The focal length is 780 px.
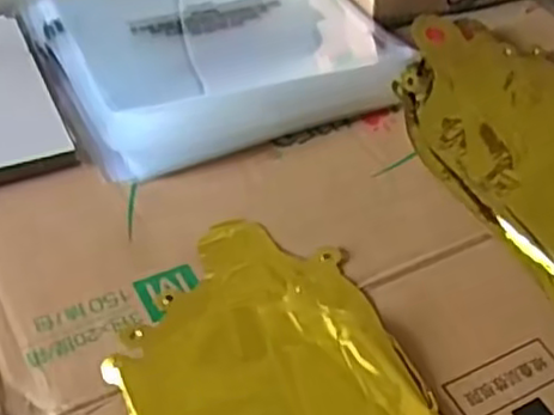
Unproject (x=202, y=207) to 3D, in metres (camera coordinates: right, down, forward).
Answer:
(-0.045, 0.001, 0.499)

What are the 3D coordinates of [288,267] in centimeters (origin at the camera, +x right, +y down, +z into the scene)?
(0.7, 3.5, 45.3)

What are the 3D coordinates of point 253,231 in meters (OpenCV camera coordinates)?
(-0.014, 0.015, 0.480)

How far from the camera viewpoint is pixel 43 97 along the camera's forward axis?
0.57 m

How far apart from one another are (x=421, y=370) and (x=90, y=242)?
21.2cm

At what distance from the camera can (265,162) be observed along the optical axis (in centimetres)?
52.9

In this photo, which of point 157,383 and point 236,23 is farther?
point 236,23

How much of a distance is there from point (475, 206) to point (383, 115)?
113 mm

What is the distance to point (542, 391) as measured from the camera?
39.2 centimetres

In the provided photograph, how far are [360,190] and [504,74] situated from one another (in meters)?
0.17

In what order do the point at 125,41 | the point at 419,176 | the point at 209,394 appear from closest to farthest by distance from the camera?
the point at 209,394, the point at 419,176, the point at 125,41

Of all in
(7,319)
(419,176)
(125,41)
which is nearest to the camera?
(7,319)

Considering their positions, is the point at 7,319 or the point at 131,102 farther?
the point at 131,102

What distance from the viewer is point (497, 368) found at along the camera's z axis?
403mm

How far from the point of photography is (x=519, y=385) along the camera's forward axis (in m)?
0.39

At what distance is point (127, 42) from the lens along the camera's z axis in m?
0.60

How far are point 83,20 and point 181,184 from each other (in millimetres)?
178

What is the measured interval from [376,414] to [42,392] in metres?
0.17

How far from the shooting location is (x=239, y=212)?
0.49m

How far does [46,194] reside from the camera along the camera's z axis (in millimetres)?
514

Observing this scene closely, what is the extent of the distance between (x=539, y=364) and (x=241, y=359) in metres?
0.16

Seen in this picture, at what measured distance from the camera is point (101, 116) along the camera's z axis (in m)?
0.53

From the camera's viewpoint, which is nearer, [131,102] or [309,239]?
[309,239]
